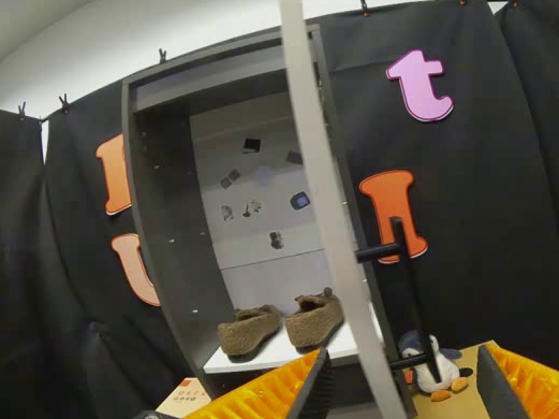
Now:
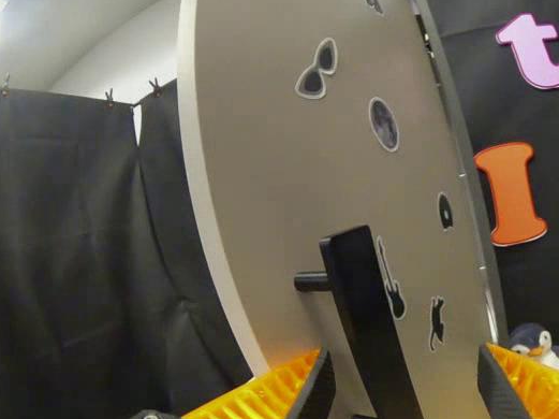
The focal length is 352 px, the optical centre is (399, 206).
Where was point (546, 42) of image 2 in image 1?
[432, 77]
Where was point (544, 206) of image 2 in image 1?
[424, 226]
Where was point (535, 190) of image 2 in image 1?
[416, 212]
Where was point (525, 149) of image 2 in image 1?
[406, 176]
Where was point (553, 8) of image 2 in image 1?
[443, 43]
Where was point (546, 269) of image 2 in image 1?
[427, 282]
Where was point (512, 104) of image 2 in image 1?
[395, 136]
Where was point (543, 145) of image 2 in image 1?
[423, 172]
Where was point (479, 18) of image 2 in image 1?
[372, 53]
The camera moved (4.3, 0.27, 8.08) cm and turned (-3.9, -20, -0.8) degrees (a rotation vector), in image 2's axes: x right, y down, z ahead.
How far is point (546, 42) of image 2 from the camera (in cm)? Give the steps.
Match in image 1: (432, 77)
Lens distortion: too large to triangulate
Depth by eye ≈ 89.0 cm
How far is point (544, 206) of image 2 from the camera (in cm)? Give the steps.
Match in image 1: (424, 226)
Lens distortion: too large to triangulate
Depth by eye ≈ 94.4 cm
